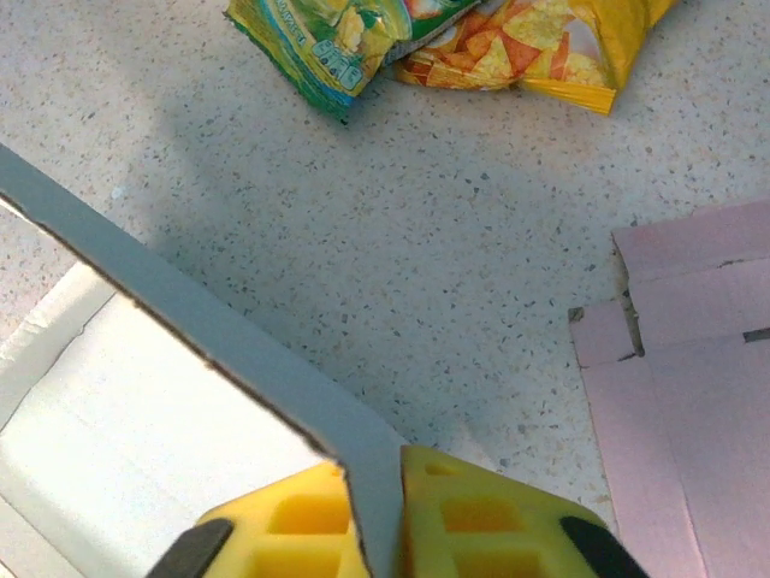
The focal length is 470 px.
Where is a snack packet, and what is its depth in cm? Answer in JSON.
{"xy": [570, 51], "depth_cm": 22.4}
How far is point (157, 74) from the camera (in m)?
0.305
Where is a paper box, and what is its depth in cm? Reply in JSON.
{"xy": [150, 408], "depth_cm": 23.9}
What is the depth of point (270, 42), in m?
0.285
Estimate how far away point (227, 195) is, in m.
0.272
